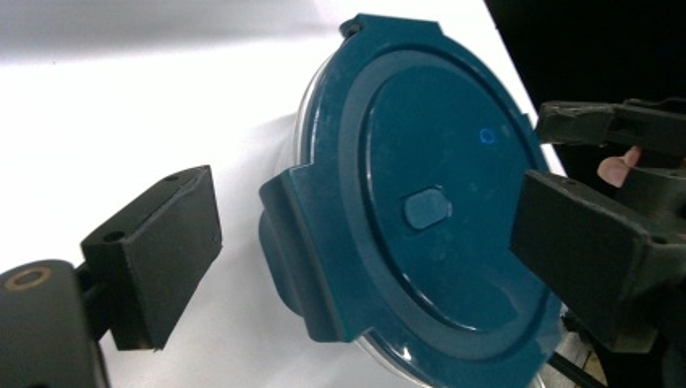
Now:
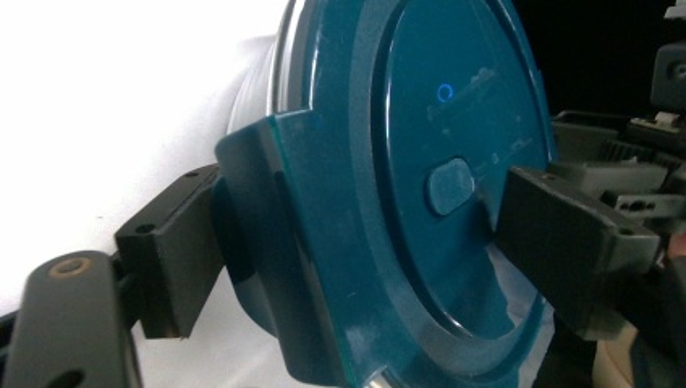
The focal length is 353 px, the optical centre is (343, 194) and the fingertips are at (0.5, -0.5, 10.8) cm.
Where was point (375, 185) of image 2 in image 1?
[363, 210]
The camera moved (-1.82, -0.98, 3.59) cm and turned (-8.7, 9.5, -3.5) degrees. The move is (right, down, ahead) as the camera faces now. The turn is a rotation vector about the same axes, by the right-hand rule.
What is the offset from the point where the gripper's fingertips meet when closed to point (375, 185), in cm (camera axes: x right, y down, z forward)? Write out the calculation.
Same point in image 1: (363, 210)
Lens distortion: small
Without the rotation = (363, 210) rotated by (8.7, -9.5, 3.5) degrees = (305, 156)
Disparity in x = 305 − 375 = -70 px
Pixels from centre = 305 − 343 = -38 px
Depth = (focal length × move right − pixels from centre × move ahead) / disparity = (353 × (-1.82) − (-38) × 3.59) / (-70) = (-642.46 − (-136.42)) / (-70) = -506.04 / (-70) = 7.2 cm
Right of the camera = (x − centre x) × depth / focal length = (375 − 343) × 7.2 / 353 = 0.7 cm
Down from the camera = (y − centre y) × depth / focal length = (185 − 194) × 7.2 / 353 = -0.2 cm
Offset = (right, down, depth) − fingertips = (0.7, -0.2, 7.2) − (0.5, -0.5, 10.8) = (0.2, 0.3, -3.6) cm
Between the fingers? maybe
